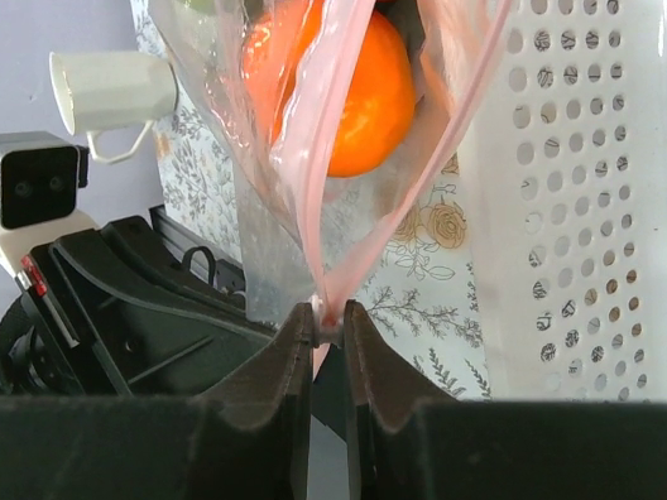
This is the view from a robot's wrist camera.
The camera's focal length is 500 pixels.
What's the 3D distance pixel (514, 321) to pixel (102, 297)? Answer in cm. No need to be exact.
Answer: Roughly 18 cm.
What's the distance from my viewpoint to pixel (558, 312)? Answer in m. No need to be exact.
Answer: Roughly 0.17 m from the viewpoint.
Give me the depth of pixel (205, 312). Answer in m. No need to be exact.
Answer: I'd say 0.22 m.
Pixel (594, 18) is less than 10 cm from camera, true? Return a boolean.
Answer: false
